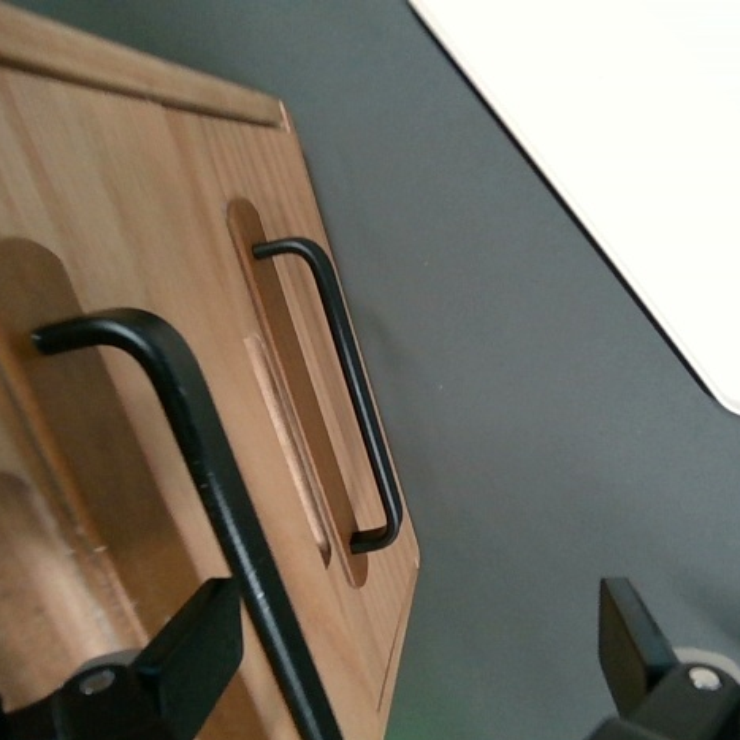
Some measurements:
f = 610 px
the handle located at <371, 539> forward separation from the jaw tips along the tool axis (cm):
16.7
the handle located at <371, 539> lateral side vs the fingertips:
left
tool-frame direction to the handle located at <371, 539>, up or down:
down
